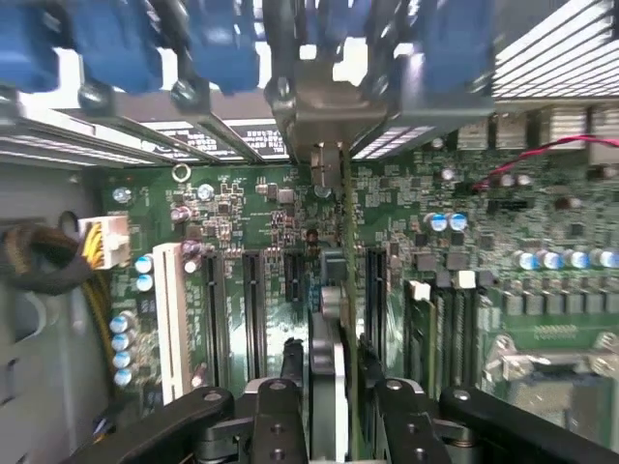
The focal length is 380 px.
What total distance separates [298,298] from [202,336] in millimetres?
54

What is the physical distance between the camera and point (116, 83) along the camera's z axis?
72mm

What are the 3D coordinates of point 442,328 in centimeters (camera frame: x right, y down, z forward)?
(6.9, 4.7, 19.5)

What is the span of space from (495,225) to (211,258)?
0.14 meters

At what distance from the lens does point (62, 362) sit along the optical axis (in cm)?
16.7

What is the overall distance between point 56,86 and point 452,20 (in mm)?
77

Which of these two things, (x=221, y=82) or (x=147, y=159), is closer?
(x=221, y=82)

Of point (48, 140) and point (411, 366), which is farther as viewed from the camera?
point (411, 366)

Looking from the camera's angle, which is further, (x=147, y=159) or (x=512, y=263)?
(x=512, y=263)

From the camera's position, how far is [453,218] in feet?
0.60

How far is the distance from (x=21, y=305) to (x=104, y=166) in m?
0.07

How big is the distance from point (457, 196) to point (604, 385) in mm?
128

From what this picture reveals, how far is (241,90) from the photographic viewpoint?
3.00 inches

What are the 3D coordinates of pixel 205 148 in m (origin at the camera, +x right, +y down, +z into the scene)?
(-0.039, -0.033, 0.144)

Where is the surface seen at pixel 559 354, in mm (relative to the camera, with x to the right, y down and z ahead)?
(130, 61, 195)

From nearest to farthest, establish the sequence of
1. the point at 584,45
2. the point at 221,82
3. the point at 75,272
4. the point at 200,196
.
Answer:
the point at 221,82, the point at 584,45, the point at 75,272, the point at 200,196

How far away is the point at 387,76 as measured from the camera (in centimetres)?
7.9

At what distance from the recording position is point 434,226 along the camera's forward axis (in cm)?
18.4

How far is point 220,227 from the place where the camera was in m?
0.19

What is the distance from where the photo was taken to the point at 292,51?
7.7 cm

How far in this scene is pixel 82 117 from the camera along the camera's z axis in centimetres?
8.2

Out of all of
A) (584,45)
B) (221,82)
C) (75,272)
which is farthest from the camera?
(75,272)

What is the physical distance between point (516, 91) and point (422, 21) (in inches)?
3.86
